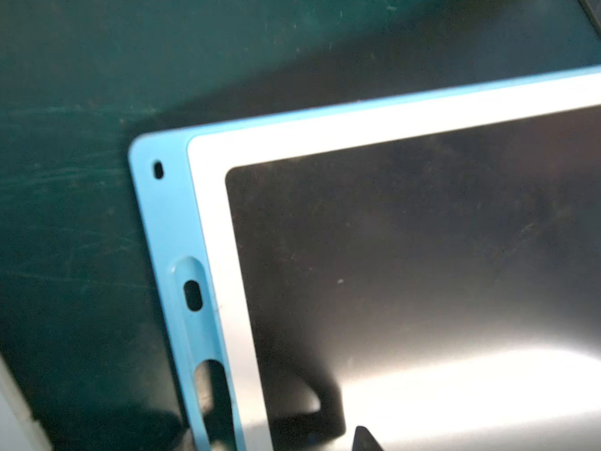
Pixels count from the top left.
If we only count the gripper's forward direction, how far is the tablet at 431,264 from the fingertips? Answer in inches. about 0.8 inches
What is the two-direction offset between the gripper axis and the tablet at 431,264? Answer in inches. 1.9 inches right / 1.8 inches up
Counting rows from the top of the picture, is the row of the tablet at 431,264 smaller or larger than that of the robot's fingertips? smaller
